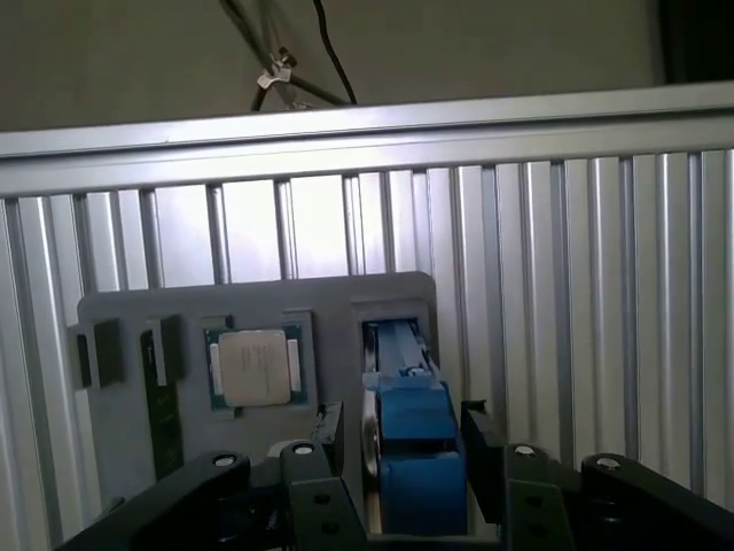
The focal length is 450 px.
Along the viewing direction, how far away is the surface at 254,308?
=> Approx. 10.0 inches
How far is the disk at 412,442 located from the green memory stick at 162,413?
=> Approx. 7.3 inches
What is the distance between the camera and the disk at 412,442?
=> Approx. 4.3 inches
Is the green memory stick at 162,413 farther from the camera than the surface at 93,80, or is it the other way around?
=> The surface at 93,80
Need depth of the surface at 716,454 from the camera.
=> Approx. 10.7 inches
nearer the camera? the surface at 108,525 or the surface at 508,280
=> The surface at 108,525
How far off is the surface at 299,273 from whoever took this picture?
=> Approx. 10.3 inches
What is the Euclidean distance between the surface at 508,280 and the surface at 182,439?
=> Approx. 8.4 inches
